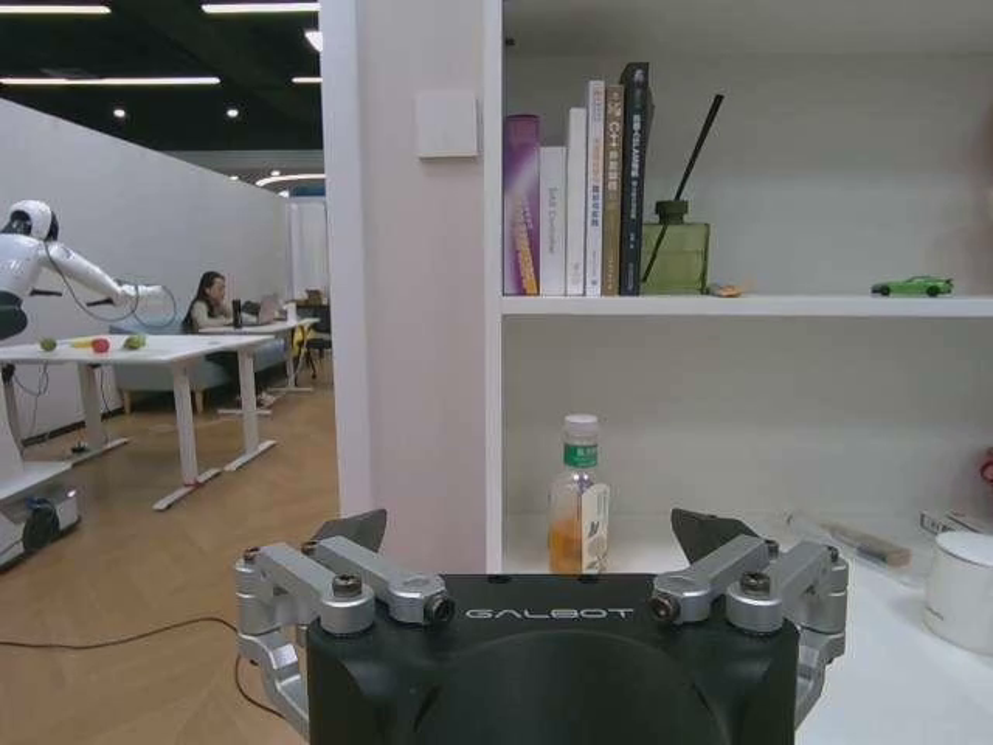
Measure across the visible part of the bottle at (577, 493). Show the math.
Physical span ≈ 7.0 cm
Edges: (549, 493), (608, 495)
Apparent span = √((608 - 549)² + (495 - 493)²) = 59 px
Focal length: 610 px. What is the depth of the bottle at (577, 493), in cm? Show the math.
Depth = focal length × physical span / apparent span = 610 × 7.0 / 59 = 72.4 cm
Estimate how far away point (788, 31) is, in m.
0.750
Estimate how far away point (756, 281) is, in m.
0.893
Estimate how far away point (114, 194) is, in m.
4.391
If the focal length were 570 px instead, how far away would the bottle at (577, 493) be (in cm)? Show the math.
Depth = focal length × physical span / apparent span = 570 × 7.0 / 59 = 67.6 cm
